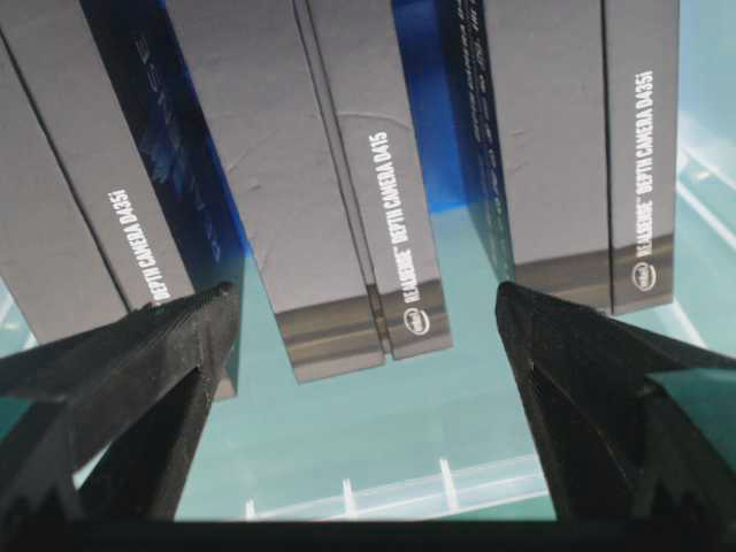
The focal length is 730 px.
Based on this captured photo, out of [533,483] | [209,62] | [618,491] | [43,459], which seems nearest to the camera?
[43,459]

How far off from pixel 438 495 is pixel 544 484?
0.103 ft

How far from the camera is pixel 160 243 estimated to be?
216mm

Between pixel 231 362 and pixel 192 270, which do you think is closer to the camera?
pixel 192 270

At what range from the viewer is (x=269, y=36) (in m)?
0.187

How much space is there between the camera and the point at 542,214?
22.2cm

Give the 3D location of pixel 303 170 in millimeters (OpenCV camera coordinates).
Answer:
(-15, -28, 207)

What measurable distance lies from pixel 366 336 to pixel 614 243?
84 mm

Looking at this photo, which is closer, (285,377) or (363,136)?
(363,136)

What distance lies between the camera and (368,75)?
194 millimetres

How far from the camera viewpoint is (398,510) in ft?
0.709

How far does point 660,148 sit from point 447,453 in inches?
4.40

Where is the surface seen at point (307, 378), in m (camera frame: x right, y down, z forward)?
(-0.016, 0.036, 0.247)

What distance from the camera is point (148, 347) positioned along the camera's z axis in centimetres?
12.6

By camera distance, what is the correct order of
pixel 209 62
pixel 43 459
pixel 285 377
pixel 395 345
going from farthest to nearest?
1. pixel 285 377
2. pixel 395 345
3. pixel 209 62
4. pixel 43 459

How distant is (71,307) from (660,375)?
0.178 m

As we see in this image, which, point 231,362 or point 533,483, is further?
point 231,362

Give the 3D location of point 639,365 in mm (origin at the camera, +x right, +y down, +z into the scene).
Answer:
(42, 14, 110)

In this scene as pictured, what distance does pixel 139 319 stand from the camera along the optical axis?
0.134m

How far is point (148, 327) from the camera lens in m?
0.129

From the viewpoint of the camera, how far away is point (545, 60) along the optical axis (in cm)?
19.6

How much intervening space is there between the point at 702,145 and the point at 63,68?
23.6cm
